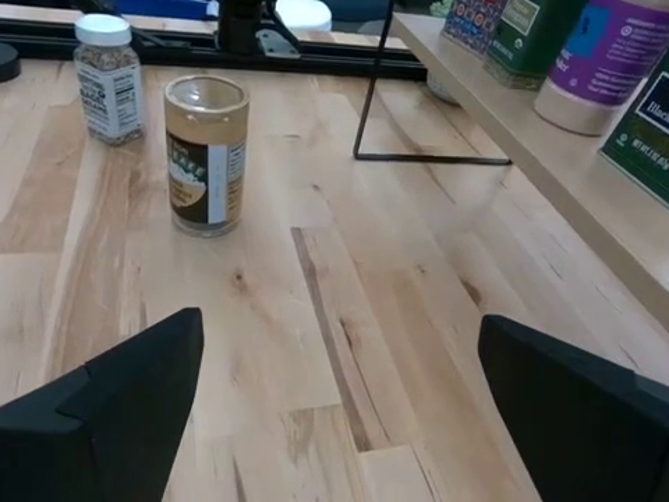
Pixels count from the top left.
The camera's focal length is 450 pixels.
Edge to edge, the tan-lidded jar near x=205, y=99 spans 55 mm.
From one end to the other, the tan-lidded jar near x=205, y=99 is roughly 120 mm.
For the tan-lidded jar near x=205, y=99 versus the purple label near x=623, y=34, closer to the camera is the purple label.
